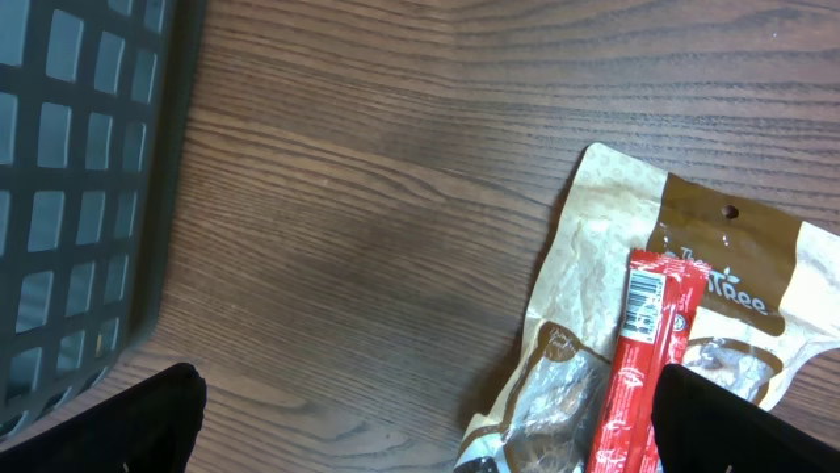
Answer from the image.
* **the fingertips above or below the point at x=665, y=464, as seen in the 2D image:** above
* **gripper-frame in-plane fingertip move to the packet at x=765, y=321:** right 168mm / down 54mm
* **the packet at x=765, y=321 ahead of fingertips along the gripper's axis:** 96mm
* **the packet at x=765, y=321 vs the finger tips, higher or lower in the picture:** higher
